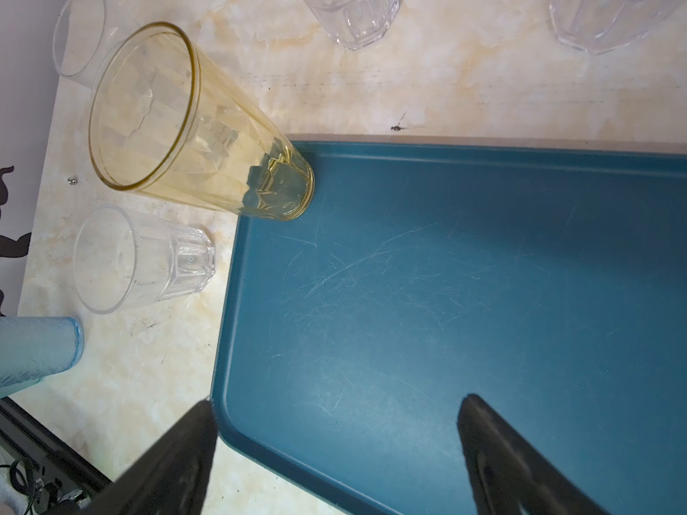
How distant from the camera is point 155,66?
6.49 inches

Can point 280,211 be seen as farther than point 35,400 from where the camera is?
No

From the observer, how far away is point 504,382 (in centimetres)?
20.7

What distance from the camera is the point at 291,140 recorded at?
0.927 ft

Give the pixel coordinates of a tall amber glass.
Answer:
(184, 129)

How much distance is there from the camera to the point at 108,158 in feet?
0.533

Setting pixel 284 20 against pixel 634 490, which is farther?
pixel 284 20

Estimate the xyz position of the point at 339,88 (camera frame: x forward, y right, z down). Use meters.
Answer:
(0.266, -0.004, -0.145)

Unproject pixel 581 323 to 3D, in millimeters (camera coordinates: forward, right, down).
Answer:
(193, 154, 40)

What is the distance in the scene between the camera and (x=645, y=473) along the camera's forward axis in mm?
180

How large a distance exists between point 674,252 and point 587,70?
12.2 cm

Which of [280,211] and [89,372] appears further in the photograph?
[89,372]

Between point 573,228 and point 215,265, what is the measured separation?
12.26 inches

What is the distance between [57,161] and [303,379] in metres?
0.482

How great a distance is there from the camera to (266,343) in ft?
0.907

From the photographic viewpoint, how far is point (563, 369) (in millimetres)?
195

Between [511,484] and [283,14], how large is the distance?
1.230ft

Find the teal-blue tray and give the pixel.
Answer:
[518,290]

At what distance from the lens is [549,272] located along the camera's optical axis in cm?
20.0
